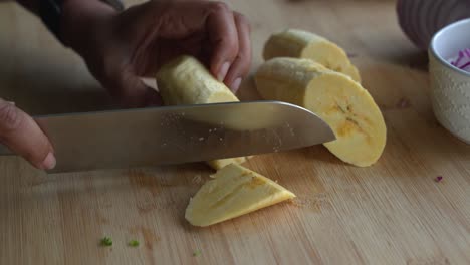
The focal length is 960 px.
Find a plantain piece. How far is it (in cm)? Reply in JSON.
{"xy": [328, 105], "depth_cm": 48.0}
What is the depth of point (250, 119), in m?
0.458
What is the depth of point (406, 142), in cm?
49.2
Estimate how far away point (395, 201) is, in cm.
45.4
